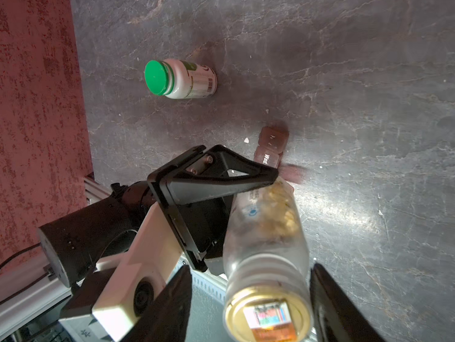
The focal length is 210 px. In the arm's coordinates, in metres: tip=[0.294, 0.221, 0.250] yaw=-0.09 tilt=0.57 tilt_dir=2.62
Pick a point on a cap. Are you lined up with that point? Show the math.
Cap: pixel (267, 314)
Spot straight below the gripper: (245, 278)
Error right in the image ≈ 0.013 m
Error up in the image ≈ -0.008 m
Image right, in the arm's axes = (cos(yaw), sin(yaw)) = (cos(-0.09), sin(-0.09)) = (0.996, -0.090)
Image up, in the arm's axes = (-sin(yaw), cos(yaw)) = (0.090, 0.996)
Move = error right × image right + error up × image up = 0.013 × (0.996, -0.090) + (-0.008) × (0.090, 0.996) = (0.012, -0.009) m
Goal = tip + move = (0.294, 0.221) + (0.012, -0.009) = (0.306, 0.212) m
Distance to move = √(0.012² + (-0.009)²) = 0.015 m
Lined up (within 0.02 m)? 0.015 < 0.02, so yes
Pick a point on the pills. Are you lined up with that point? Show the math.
Pills: pixel (281, 205)
Spot straight below the gripper: (245, 278)
Error right in the image ≈ -0.002 m
Error up in the image ≈ 0.013 m
Image right, in the arm's axes = (cos(yaw), sin(yaw)) = (cos(-0.09), sin(-0.09)) = (0.996, -0.090)
Image up, in the arm's axes = (-sin(yaw), cos(yaw)) = (0.090, 0.996)
Move = error right × image right + error up × image up = -0.002 × (0.996, -0.090) + 0.013 × (0.090, 0.996) = (-0.001, 0.013) m
Goal = tip + move = (0.294, 0.221) + (-0.001, 0.013) = (0.293, 0.234) m
Distance to move = √((-0.001)² + 0.013²) = 0.013 m
Lined up (within 0.02 m)? 0.013 < 0.02, so yes
